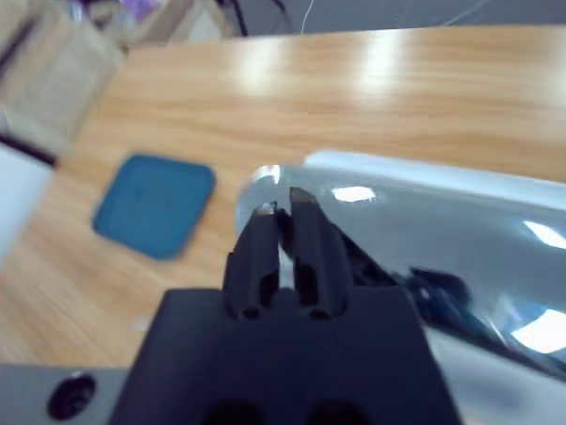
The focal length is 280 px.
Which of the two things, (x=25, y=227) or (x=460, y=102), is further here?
(x=25, y=227)

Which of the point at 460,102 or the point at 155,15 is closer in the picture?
the point at 460,102

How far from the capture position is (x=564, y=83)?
294mm

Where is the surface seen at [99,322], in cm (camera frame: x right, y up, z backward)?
(-28.7, -17.2, -43.1)

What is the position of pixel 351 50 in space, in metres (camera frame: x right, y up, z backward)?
(0.105, 0.247, -0.433)

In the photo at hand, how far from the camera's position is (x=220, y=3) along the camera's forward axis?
52.74 inches

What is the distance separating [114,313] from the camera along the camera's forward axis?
0.426 m

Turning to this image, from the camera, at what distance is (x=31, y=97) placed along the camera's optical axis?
0.766 metres

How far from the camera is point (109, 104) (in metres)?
0.671

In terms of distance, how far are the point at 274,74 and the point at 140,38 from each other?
0.789 meters

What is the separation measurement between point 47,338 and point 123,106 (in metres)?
0.487

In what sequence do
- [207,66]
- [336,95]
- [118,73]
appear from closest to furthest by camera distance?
[336,95] → [207,66] → [118,73]

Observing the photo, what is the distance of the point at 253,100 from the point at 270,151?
0.378 feet

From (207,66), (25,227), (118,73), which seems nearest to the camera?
(207,66)

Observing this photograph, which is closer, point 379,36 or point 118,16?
point 379,36

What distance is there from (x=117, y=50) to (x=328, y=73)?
84.0 cm

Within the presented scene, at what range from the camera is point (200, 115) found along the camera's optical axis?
1.710ft

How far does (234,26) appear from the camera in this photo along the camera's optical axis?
5.219ft

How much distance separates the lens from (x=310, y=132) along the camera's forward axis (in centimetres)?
40.9

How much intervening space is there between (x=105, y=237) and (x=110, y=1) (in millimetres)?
1359

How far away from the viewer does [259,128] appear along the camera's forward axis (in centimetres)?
45.1

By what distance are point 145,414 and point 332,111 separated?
1.366 feet

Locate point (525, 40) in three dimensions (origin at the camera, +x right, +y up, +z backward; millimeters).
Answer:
(290, 206, -328)
